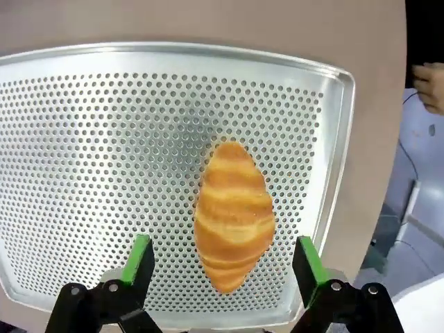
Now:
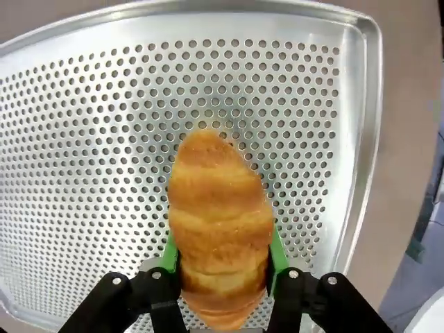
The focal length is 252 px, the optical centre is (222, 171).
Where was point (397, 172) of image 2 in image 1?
[360, 185]
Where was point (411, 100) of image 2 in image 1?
[374, 132]
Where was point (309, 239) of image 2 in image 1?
[290, 231]
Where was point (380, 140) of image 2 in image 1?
[347, 160]
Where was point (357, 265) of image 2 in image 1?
[326, 256]
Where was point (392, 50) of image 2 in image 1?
[363, 95]
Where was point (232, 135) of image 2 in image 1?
hidden
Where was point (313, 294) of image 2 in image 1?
on the gripper
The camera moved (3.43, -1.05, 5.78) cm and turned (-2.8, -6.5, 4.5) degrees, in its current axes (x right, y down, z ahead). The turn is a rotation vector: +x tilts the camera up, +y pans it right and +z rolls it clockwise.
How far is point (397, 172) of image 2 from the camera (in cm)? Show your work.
Same point in image 1: (360, 185)
Lens distortion: too large to triangulate
Depth by eye ~ 17.0 cm
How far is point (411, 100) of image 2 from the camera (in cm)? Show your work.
Same point in image 1: (374, 132)
Lens distortion: too large to triangulate
Depth by eye ~ 14.9 cm
